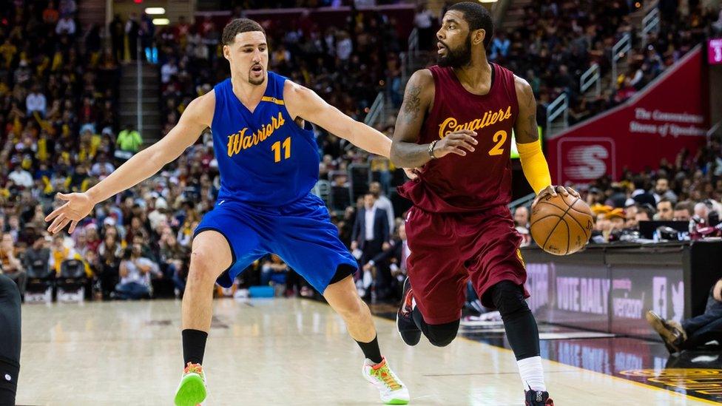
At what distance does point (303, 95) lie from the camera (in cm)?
557

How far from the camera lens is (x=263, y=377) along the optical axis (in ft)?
22.4

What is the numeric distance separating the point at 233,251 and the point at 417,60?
21.2 metres

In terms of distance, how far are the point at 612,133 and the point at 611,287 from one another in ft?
43.1

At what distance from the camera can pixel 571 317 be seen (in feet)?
34.4

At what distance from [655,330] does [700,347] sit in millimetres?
401

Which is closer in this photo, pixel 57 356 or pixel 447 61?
pixel 447 61

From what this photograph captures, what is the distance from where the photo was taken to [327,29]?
2850 centimetres

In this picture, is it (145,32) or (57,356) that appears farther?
(145,32)

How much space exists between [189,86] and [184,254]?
932cm

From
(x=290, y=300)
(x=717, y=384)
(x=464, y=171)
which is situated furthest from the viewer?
(x=290, y=300)

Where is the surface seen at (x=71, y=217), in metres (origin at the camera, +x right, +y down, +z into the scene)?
(-1.58, 0.08, 5.22)

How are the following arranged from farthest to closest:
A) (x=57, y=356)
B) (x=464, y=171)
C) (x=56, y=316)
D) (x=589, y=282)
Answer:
1. (x=56, y=316)
2. (x=589, y=282)
3. (x=57, y=356)
4. (x=464, y=171)

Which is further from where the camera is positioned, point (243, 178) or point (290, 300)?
point (290, 300)

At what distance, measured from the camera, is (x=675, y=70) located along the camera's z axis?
73.3ft

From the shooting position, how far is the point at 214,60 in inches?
1048

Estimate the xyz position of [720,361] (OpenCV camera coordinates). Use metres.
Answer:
(2.76, 1.22, 7.37)

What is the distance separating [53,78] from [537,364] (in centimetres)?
2304

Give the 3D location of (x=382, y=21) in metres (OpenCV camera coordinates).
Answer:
(0.63, -5.20, 27.55)

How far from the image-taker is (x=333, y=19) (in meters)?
29.9

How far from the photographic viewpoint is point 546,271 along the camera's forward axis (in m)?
11.1

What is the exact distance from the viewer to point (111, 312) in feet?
46.0

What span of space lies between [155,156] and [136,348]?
3.98m
